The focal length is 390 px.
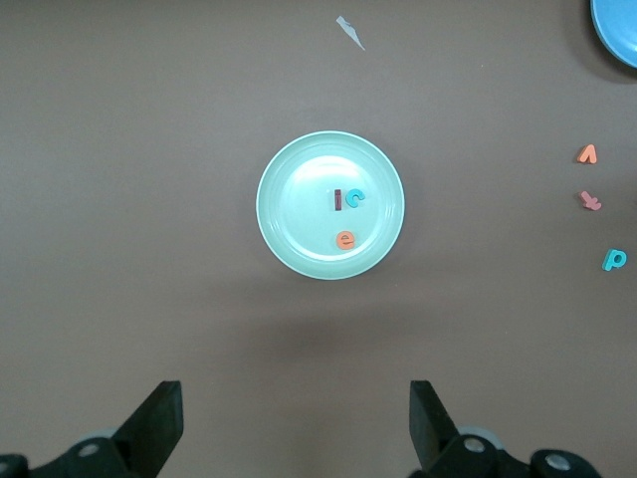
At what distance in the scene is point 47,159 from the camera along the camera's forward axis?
0.532 meters

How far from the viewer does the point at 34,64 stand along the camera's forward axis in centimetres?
51.5

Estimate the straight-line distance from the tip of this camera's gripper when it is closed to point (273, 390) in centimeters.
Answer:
44.1

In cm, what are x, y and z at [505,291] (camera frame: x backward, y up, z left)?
(-55.1, -6.9, -26.3)

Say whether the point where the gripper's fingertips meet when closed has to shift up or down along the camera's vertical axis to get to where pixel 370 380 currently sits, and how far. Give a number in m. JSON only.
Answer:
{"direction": "down", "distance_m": 0.141}

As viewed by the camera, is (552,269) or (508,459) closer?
(508,459)

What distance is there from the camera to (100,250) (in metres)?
0.547

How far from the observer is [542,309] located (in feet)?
1.817

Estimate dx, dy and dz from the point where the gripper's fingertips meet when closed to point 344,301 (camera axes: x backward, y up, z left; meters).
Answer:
(-0.390, -0.021, -0.044)

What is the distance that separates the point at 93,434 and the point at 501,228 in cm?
67.9

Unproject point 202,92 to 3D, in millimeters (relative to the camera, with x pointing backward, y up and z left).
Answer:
(-519, 204, 161)

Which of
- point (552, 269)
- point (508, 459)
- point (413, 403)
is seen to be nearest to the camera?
point (508, 459)

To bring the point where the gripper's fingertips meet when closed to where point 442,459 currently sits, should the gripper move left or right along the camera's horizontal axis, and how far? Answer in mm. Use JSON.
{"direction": "right", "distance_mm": 42}

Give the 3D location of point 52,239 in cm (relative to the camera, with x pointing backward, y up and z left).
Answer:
(-54.6, 0.6, 38.5)

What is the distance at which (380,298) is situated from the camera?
55.3 cm

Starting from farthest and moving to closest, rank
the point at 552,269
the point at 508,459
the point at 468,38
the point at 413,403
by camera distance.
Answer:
the point at 552,269
the point at 468,38
the point at 413,403
the point at 508,459

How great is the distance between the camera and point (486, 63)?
512 mm

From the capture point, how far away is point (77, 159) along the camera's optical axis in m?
0.532

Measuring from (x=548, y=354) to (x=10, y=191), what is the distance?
2.649 feet

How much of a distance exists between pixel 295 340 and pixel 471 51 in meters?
0.465

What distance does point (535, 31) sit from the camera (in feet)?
1.659

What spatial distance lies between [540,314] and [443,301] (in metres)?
0.144

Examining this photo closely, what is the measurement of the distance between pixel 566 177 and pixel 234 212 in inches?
18.29

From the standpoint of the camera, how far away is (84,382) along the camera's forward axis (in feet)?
1.880

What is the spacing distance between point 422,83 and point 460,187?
0.493ft

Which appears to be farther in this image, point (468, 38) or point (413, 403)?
point (468, 38)

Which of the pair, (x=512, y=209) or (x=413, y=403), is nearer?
(x=413, y=403)
